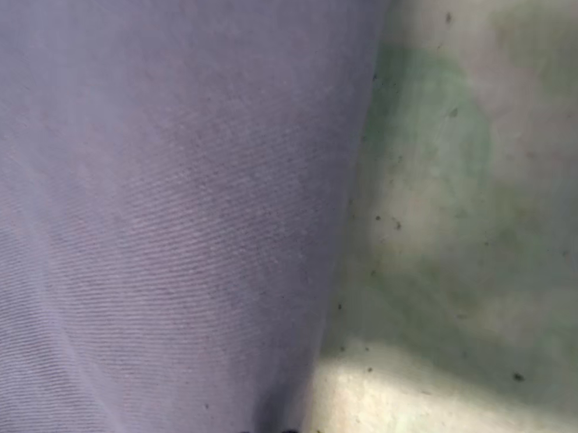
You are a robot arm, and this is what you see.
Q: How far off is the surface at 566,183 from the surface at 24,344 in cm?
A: 17.7 cm.
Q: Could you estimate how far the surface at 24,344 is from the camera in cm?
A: 13.4 cm.
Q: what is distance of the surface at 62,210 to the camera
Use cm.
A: 11.1 cm.
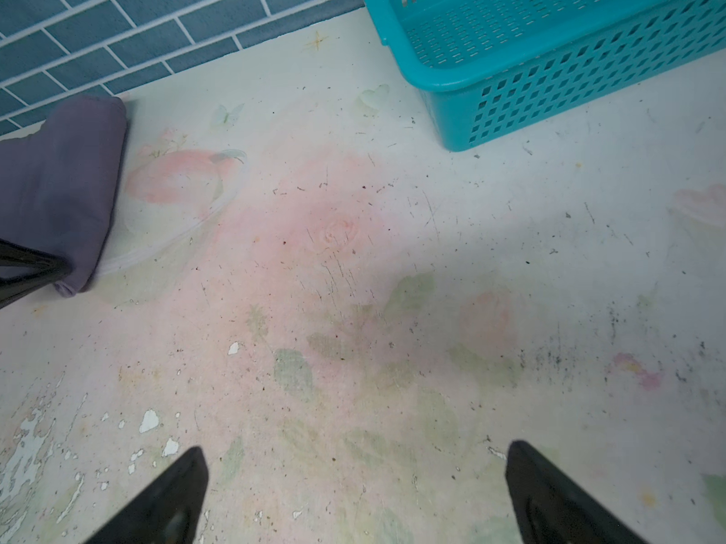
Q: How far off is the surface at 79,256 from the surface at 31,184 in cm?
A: 17.3 cm.
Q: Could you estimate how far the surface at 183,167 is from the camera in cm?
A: 38.1 cm.
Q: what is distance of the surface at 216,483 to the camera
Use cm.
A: 24.0 cm.
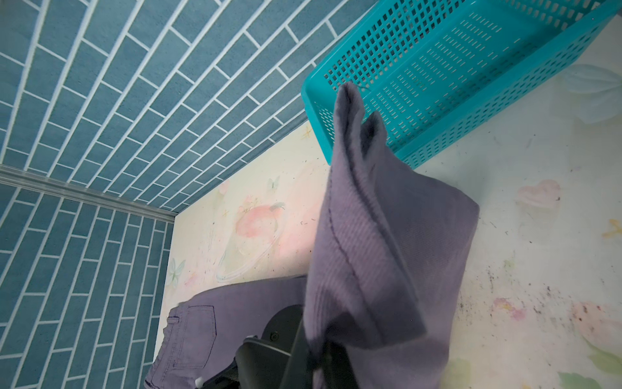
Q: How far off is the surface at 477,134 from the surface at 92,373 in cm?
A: 101.4 cm.
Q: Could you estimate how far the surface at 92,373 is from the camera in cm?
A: 58.3 cm.
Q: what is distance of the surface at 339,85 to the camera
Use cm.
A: 43.0 cm.
